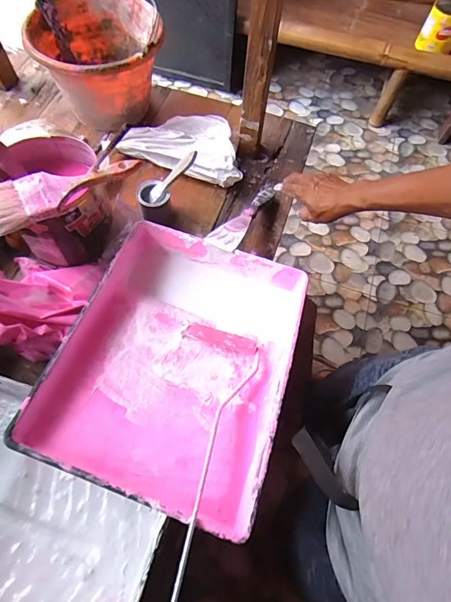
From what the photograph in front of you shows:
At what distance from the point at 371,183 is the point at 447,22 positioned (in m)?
1.560

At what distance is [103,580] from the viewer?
0.432 meters

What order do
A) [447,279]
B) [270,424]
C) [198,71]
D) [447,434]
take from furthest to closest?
[198,71]
[447,279]
[270,424]
[447,434]

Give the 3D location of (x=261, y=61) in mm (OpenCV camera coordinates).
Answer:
(55, -368, 568)

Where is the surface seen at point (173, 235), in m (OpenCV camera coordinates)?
(-0.081, -0.103, 0.583)

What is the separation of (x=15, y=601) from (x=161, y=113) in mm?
863

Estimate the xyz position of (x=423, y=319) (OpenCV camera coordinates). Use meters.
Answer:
(0.753, 0.069, 1.448)

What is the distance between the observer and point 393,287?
1515mm

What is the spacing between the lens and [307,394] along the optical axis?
4.172ft

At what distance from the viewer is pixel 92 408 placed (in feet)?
1.489

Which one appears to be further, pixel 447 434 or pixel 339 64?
pixel 339 64

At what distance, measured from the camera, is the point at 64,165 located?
576 millimetres

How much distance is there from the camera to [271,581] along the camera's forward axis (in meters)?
1.049

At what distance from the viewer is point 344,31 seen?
162.7cm

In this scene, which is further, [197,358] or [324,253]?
[324,253]

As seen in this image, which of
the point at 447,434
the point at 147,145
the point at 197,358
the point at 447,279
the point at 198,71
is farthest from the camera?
the point at 198,71

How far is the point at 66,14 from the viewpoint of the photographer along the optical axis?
709 mm

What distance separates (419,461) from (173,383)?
0.985 ft

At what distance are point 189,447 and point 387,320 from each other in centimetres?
118.8

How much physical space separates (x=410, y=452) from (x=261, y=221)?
0.462 m

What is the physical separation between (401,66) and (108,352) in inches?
70.99

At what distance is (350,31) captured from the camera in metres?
1.642

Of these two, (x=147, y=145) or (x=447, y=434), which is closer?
(x=447, y=434)
